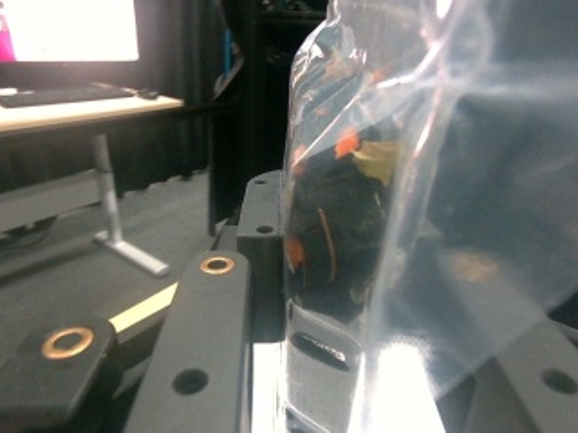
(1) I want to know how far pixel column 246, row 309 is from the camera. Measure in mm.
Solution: 67 mm
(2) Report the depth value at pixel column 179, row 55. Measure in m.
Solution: 2.369 m
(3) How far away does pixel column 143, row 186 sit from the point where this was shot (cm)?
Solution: 246.1 cm
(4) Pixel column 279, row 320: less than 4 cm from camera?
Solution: no
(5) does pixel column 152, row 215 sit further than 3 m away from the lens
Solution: no
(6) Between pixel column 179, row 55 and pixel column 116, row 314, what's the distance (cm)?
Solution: 161.4 cm
